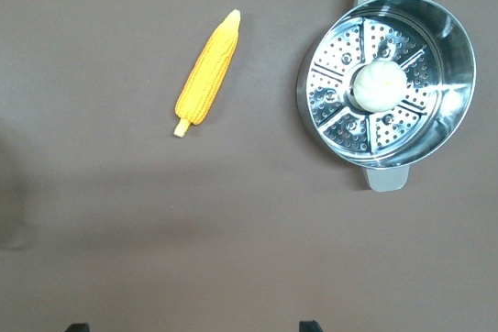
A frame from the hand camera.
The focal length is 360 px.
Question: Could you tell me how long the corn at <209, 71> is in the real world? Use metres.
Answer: ~0.209m

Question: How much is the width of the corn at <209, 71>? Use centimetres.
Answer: ~5.0cm

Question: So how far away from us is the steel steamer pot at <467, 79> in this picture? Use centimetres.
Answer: ~51.3cm

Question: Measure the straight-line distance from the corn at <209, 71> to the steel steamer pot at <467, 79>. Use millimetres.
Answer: ~378mm

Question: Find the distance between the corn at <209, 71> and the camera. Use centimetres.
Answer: ~53.7cm

